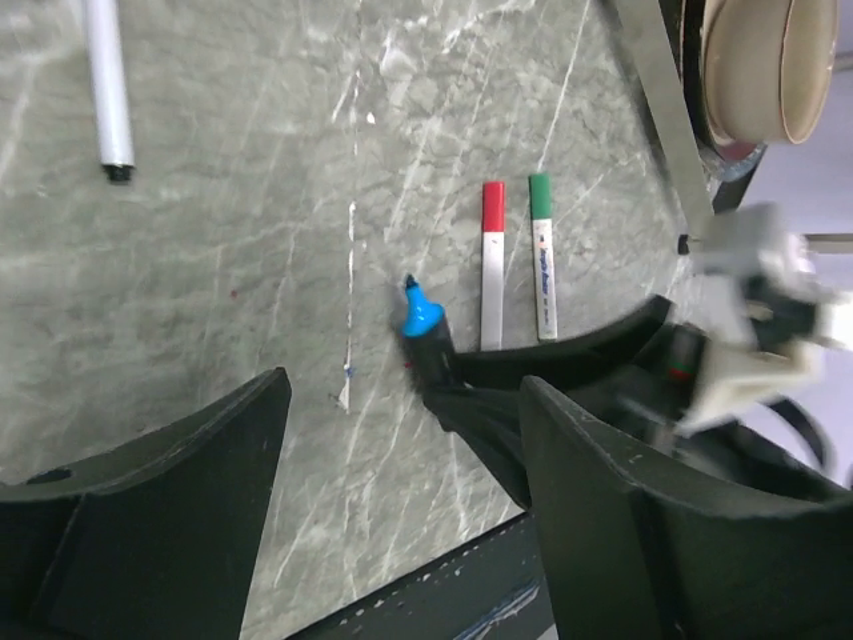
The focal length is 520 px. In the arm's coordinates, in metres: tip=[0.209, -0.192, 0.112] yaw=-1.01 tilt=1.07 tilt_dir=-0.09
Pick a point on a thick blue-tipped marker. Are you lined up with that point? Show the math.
Thick blue-tipped marker: pixel (428, 339)
Spot straight below the gripper: (232, 346)
Gap right in the image ≈ 0.088 m
Gap up in the image ≈ -0.002 m
Image right, in the arm's axes = (cos(yaw), sin(yaw)) = (cos(-1.01), sin(-1.01)) = (0.532, -0.847)
Image up, in the arm's axes = (-sin(yaw), cos(yaw)) = (0.847, 0.532)
Move = gap right * image right + gap up * image up = 0.088 * (0.532, -0.847) + (-0.002) * (0.847, 0.532) = (0.045, -0.076) m
Target = tip + move = (0.209, -0.192) + (0.045, -0.076) = (0.254, -0.268) m
Distance to move = sqrt(0.045^2 + (-0.076)^2) = 0.088 m
Lined up (within 0.02 m)? 0.088 >= 0.02, so no
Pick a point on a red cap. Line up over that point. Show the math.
Red cap: pixel (493, 190)
Spot straight below the gripper: (232, 346)
Gap right in the image ≈ 0.162 m
Gap up in the image ≈ 0.080 m
Image right, in the arm's axes = (cos(yaw), sin(yaw)) = (cos(-1.01), sin(-1.01)) = (0.532, -0.847)
Image up, in the arm's axes = (-sin(yaw), cos(yaw)) = (0.847, 0.532)
Move = gap right * image right + gap up * image up = 0.162 * (0.532, -0.847) + 0.080 * (0.847, 0.532) = (0.154, -0.095) m
Target = tip + move = (0.209, -0.192) + (0.154, -0.095) = (0.363, -0.287) m
Distance to move = sqrt(0.154^2 + (-0.095)^2) = 0.181 m
Lined up to begin with (within 0.02 m)? 0.181 >= 0.02, so no
